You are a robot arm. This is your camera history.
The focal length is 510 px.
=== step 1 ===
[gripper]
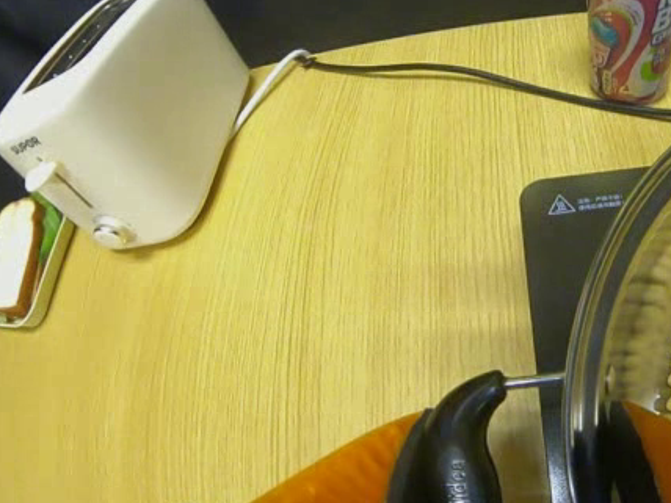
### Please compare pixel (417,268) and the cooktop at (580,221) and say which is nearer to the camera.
The cooktop at (580,221).

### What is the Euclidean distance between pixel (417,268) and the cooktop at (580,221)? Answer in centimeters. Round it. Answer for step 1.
~11 cm.

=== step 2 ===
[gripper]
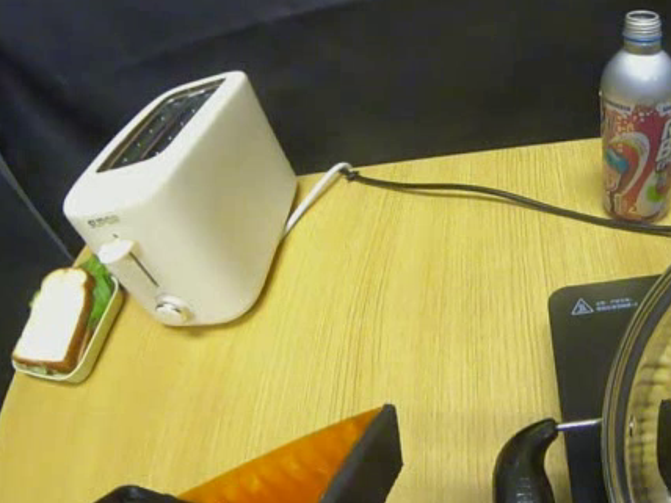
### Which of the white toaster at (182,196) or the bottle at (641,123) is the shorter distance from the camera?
The bottle.

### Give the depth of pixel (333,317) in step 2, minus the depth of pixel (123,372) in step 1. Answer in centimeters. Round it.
6 cm.

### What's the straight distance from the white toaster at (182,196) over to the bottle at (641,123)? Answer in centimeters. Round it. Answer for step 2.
~34 cm.

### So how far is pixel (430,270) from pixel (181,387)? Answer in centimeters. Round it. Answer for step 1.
~19 cm.

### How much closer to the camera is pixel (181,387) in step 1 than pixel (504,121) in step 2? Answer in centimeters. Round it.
25 cm.

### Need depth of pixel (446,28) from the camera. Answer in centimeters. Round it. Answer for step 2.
~51 cm.

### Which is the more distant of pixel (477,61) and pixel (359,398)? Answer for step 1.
Pixel (477,61).

